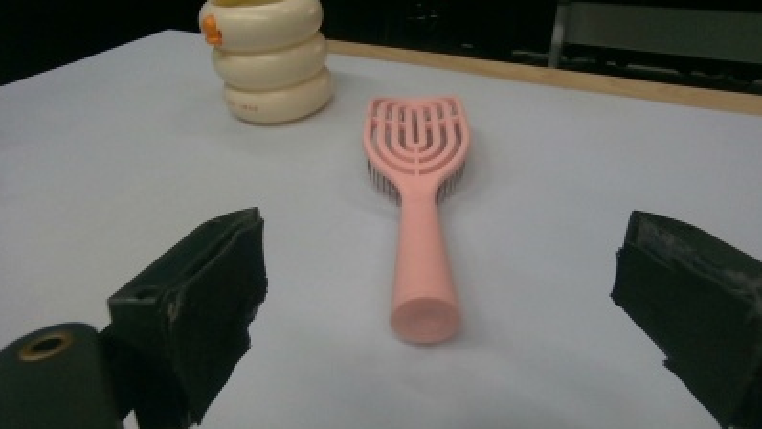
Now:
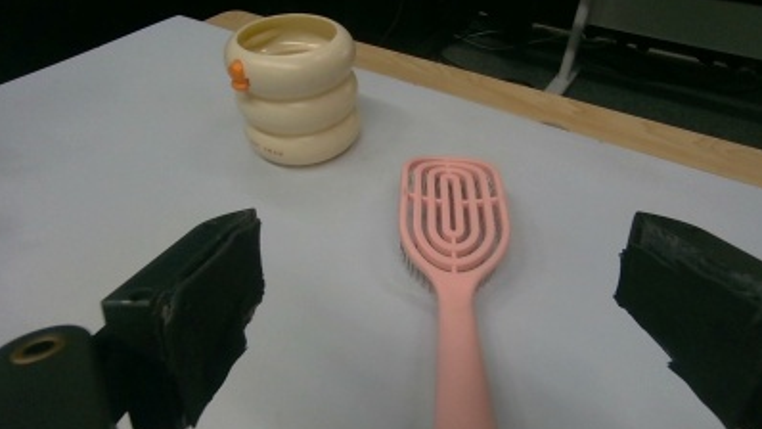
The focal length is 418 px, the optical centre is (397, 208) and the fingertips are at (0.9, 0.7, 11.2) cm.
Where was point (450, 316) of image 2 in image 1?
[412, 206]
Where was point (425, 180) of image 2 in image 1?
[390, 110]
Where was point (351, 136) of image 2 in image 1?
[323, 97]
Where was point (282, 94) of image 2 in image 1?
[253, 46]
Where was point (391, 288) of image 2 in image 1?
[360, 204]
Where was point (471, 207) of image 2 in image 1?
[434, 126]
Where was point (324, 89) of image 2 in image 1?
[293, 41]
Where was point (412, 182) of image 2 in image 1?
[377, 112]
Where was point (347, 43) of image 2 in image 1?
[314, 2]
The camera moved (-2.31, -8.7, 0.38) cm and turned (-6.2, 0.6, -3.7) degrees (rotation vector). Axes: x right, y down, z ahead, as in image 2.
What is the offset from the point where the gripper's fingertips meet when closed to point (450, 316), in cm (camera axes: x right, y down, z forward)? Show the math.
Same point in image 1: (412, 206)
Lens distortion: small
With the camera's turn undone = (412, 206) rotated by (6.2, -0.6, 3.7) degrees = (409, 161)
Disparity in y = 161 - 316 = -155 px
Pixels from centre = 161 - 208 = -47 px
Depth = (focal length * move down - pixels from centre * move ahead) / disparity = (418 * (-8.7) - (-47) * 0.38) / (-155) = (-3636.6 - (-17.86)) / (-155) = -3618.74 / (-155) = 23.3 cm
Right of the camera = (x - centre x) * depth / focal length = (450 - 397) * 23.3 / 418 = 3.0 cm
Down from the camera = (y - centre y) * depth / focal length = (316 - 208) * 23.3 / 418 = 6.0 cm
Offset = (right, down, depth) - fingertips = (3.0, 6.0, 23.3) - (0.9, 0.7, 11.2) = (2.1, 5.3, 12.1) cm
Between the fingers? no
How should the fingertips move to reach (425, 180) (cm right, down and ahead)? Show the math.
Same point in image 1: (390, 110)
Lens distortion: small
With the camera's turn undone = (390, 110) rotated by (6.2, -0.6, 3.7) degrees = (393, 60)
Disparity in y = 60 - 180 = -120 px
Pixels from centre = 60 - 208 = -148 px
Depth = (focal length * move down - pixels from centre * move ahead) / disparity = (418 * (-8.7) - (-148) * 0.38) / (-120) = (-3636.6 - (-56.24)) / (-120) = -3580.36 / (-120) = 29.8 cm
Right of the camera = (x - centre x) * depth / focal length = (425 - 397) * 29.8 / 418 = 2.0 cm
Down from the camera = (y - centre y) * depth / focal length = (180 - 208) * 29.8 / 418 = -2.0 cm
Offset = (right, down, depth) - fingertips = (2.0, -2.0, 29.8) - (0.9, 0.7, 11.2) = (1.1, -2.7, 18.6) cm
Between the fingers? no
